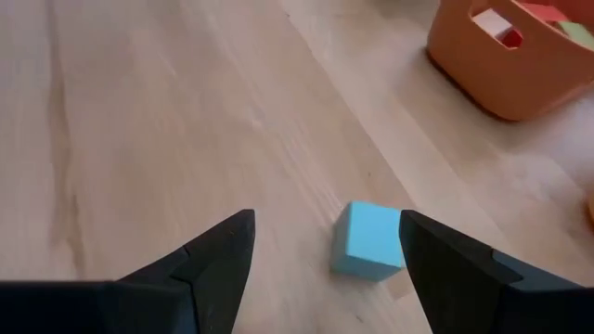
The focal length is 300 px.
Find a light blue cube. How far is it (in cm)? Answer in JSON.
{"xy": [369, 239], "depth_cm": 14.7}
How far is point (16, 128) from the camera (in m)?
0.178
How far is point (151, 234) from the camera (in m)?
0.159
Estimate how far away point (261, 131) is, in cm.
20.8
